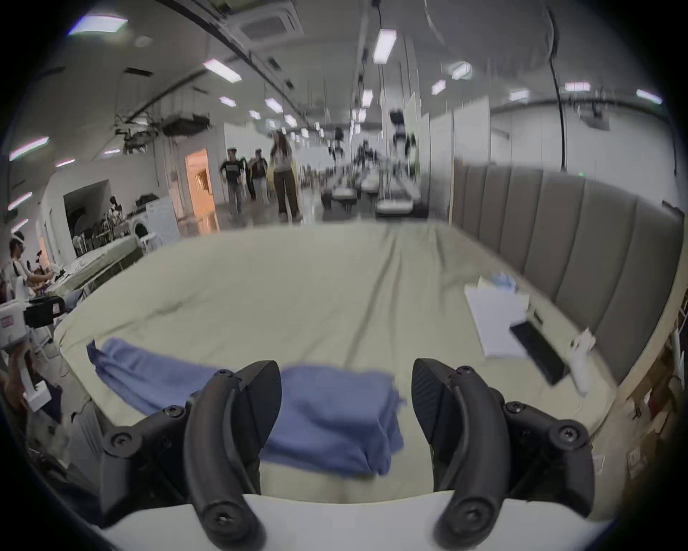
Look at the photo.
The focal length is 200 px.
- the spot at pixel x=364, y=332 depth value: 15.1 inches
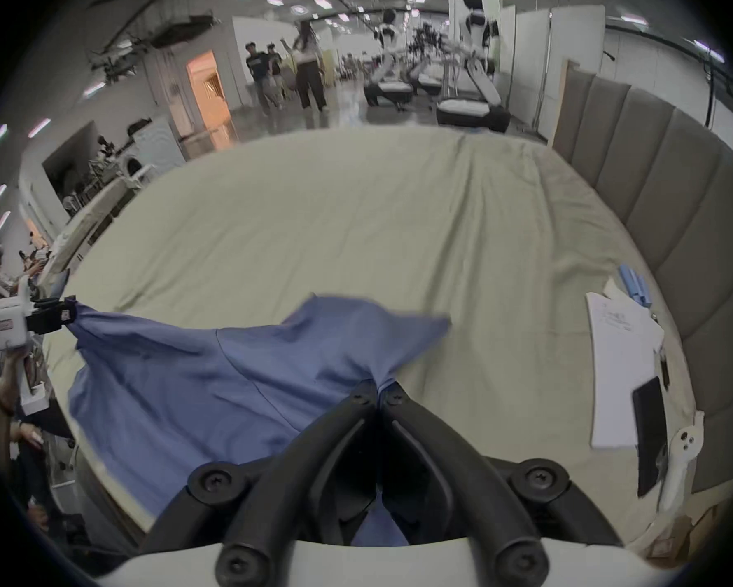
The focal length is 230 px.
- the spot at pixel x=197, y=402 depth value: 7.4 inches
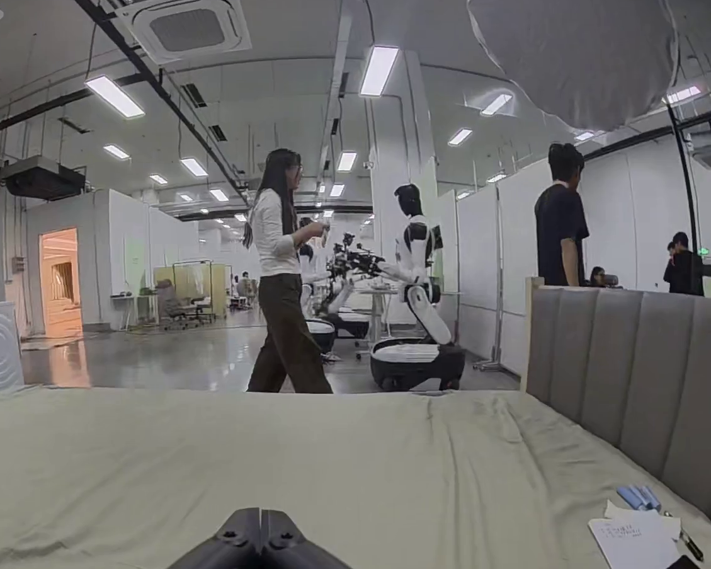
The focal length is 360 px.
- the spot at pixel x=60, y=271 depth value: 241.9 inches
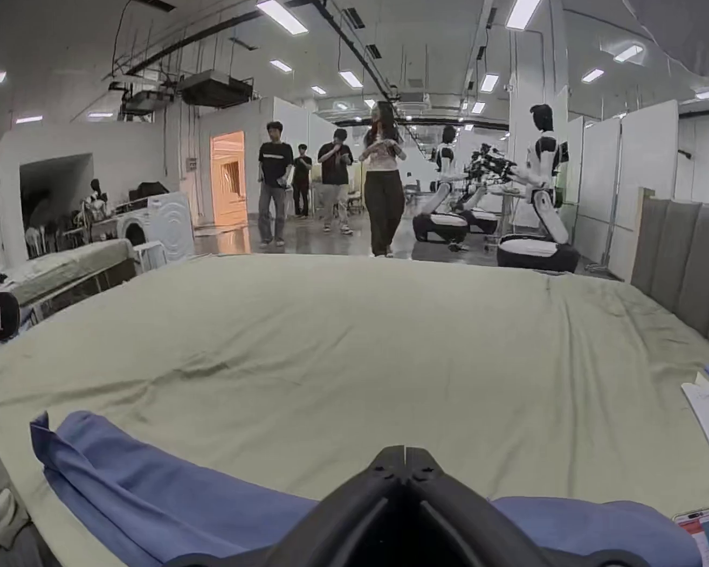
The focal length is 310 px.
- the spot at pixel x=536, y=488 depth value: 8.3 inches
